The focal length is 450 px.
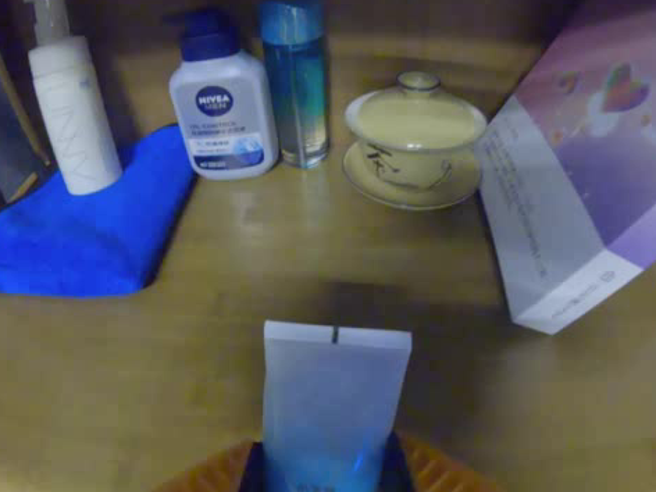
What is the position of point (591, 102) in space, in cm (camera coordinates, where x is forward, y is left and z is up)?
(18.2, -13.0, 8.4)

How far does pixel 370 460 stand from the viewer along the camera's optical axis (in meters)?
0.120

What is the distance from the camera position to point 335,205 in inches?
10.78

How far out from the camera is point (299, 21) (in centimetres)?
21.3

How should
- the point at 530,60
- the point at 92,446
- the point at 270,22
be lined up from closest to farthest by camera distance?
1. the point at 92,446
2. the point at 270,22
3. the point at 530,60

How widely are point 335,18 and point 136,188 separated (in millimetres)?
175

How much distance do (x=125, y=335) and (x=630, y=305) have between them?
0.271 meters

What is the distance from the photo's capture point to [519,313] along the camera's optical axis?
0.196 metres

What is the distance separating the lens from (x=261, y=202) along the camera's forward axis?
279mm

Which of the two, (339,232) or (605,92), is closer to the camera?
(605,92)

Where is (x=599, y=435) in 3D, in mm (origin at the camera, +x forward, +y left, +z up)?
(153, -121, -94)

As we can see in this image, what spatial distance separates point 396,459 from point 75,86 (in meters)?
0.297

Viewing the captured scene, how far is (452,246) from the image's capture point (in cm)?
24.3

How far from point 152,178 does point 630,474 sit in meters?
0.328

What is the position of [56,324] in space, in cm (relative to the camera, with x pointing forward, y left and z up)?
(21.2, 15.2, -4.8)

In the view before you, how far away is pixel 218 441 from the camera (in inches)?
6.54

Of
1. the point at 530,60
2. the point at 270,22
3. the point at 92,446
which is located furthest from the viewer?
the point at 530,60

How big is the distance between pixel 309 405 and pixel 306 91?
0.211 metres

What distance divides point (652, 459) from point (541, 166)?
17.8 cm

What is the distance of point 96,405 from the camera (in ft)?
0.581

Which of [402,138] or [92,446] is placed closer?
[92,446]

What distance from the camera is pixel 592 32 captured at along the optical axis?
187 millimetres
